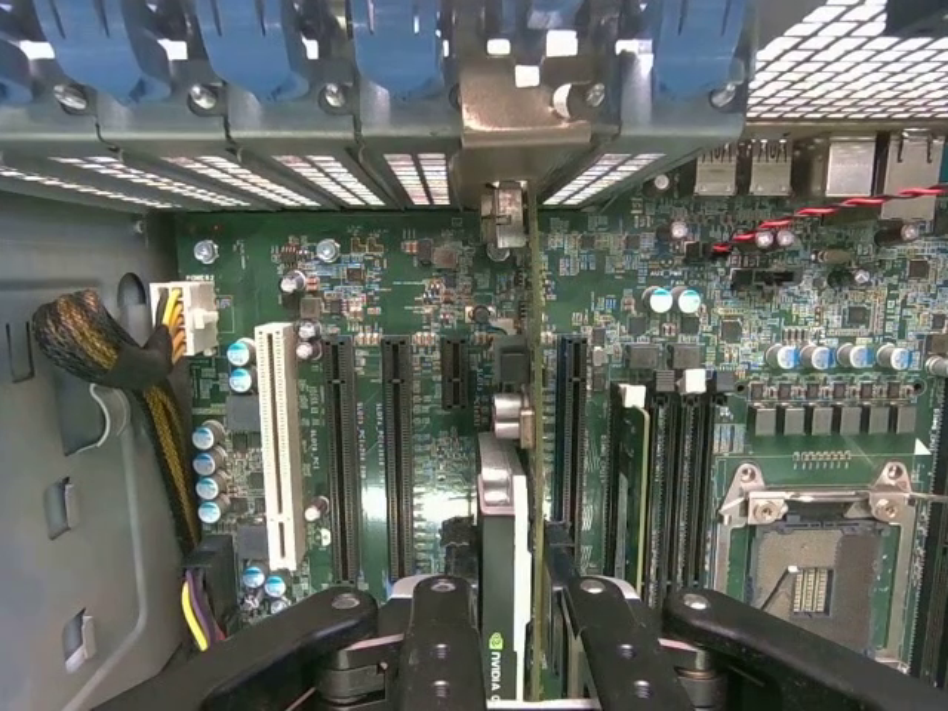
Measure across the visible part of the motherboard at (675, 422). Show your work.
True span ≈ 27.6 cm
Endpoints: (193, 388), (937, 441)
Span in the image = sqrt((937 - 193)^2 + (441 - 388)^2) = 746 px
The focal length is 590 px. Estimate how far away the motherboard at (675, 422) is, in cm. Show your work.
Distance from the camera = focal length * true span / span in the image = 590 * 27.6 / 746 = 21.8 cm
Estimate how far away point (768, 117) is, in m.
0.16
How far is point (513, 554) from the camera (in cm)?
13.7
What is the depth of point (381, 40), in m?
0.08
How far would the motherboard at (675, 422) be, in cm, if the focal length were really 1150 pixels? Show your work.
Distance from the camera = focal length * true span / span in the image = 1150 * 27.6 / 746 = 42.5 cm
